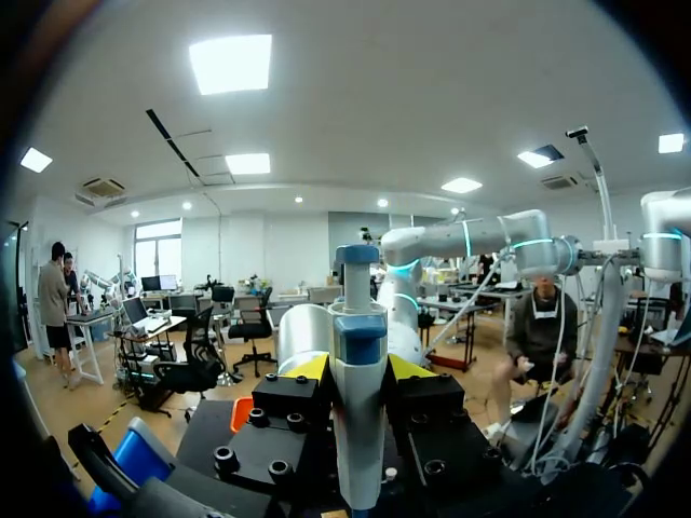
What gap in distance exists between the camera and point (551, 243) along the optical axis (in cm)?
44.0

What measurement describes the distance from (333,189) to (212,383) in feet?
11.819

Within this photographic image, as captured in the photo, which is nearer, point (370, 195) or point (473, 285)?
point (473, 285)

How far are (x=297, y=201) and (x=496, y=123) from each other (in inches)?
150.71

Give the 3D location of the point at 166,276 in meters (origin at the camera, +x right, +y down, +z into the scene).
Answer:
(-4.383, 0.156, 3.966)

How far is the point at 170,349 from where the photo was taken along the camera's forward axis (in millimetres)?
1644

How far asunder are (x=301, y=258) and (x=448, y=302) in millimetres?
3592

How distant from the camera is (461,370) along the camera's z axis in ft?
7.090

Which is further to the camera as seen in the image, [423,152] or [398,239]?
[423,152]

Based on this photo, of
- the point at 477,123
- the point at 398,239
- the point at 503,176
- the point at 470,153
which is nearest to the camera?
the point at 398,239

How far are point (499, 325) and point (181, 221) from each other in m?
7.095

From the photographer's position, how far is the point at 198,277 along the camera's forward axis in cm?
430.0

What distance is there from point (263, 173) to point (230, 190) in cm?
71.0

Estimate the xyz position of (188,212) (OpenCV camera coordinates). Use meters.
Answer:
(-3.642, -1.261, 3.884)

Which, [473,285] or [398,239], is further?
[473,285]

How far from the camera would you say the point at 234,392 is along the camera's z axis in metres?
1.795

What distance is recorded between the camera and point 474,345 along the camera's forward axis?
281.8 cm

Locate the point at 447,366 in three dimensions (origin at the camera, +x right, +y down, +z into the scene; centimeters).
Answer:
(103.8, 109.8, 230.4)

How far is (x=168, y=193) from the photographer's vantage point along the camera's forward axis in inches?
109.65

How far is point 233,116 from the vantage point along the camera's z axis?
5.182 feet

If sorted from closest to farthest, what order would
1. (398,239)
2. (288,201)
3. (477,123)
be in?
(398,239)
(477,123)
(288,201)

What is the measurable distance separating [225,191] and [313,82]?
2730mm

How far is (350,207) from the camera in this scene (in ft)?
17.292
